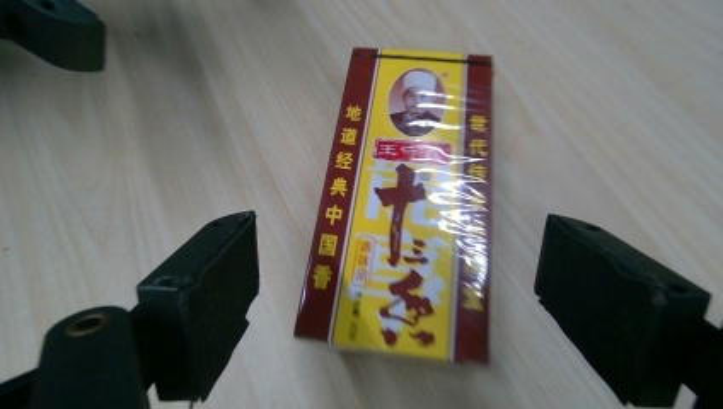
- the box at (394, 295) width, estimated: 5.7cm
